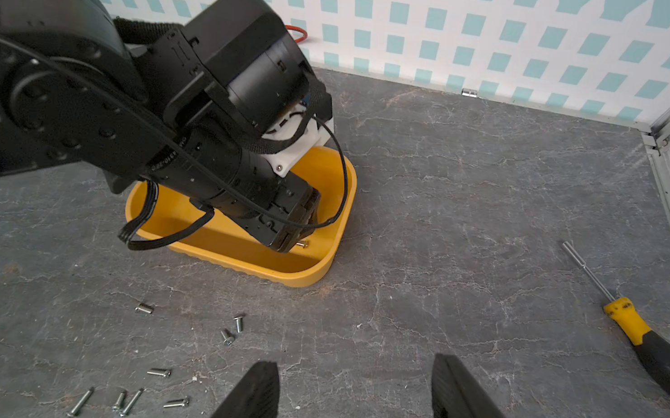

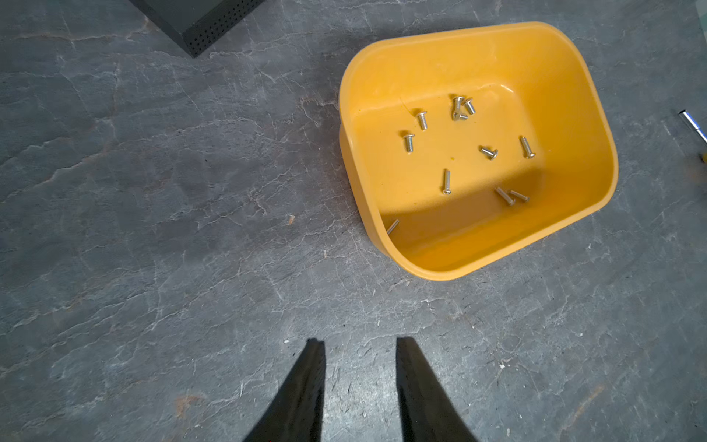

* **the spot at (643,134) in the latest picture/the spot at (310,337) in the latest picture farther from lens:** The spot at (643,134) in the latest picture.
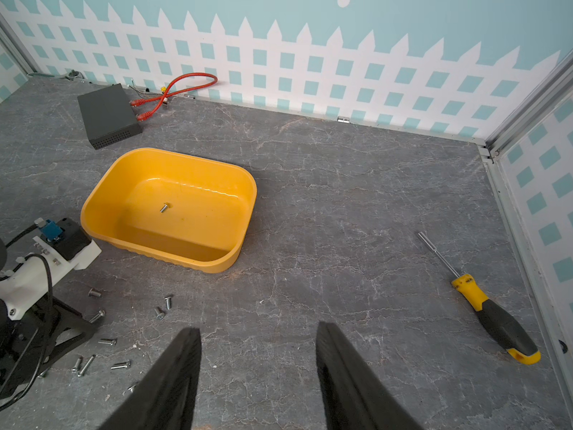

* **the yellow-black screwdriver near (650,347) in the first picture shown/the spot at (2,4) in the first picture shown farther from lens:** The yellow-black screwdriver near (650,347) in the first picture shown.
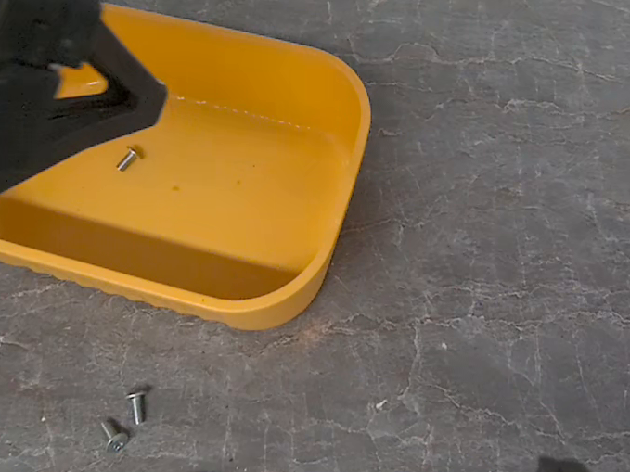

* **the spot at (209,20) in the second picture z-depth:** 19.0 centimeters.
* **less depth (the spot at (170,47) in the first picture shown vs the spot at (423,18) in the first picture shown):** The spot at (170,47) in the first picture shown.
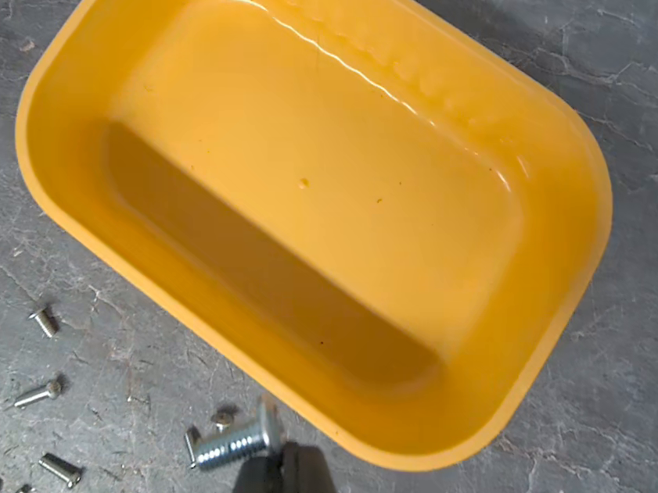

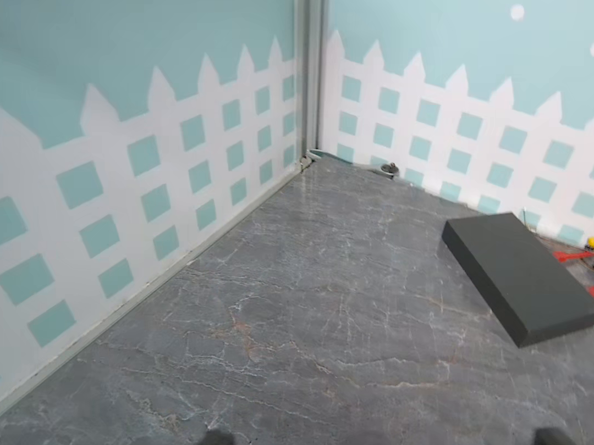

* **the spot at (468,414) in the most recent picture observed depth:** 26.0 centimeters.
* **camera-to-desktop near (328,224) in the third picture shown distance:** 42.8 centimeters.
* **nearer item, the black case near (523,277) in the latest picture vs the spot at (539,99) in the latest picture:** The black case near (523,277) in the latest picture.
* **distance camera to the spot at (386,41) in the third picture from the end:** 47.2 centimeters.
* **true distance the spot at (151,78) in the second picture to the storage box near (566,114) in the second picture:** 38.0 centimeters.
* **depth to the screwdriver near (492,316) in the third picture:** 35.5 centimeters.
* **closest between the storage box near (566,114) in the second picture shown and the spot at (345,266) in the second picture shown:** The spot at (345,266) in the second picture shown.
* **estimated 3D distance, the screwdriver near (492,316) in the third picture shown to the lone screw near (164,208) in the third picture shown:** 50.5 centimeters.
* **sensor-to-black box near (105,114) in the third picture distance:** 48.0 centimeters.
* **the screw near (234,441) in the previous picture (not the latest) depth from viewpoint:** 26.5 centimeters.
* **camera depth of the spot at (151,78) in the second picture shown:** 19.3 centimeters.
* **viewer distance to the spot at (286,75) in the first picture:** 20.7 centimeters.
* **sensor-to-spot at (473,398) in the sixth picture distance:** 27.0 centimeters.
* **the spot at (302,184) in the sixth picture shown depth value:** 50.8 centimeters.
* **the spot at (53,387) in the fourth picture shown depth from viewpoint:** 37.9 centimeters.
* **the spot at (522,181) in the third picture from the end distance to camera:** 40.9 centimeters.
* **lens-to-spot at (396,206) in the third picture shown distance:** 46.3 centimeters.
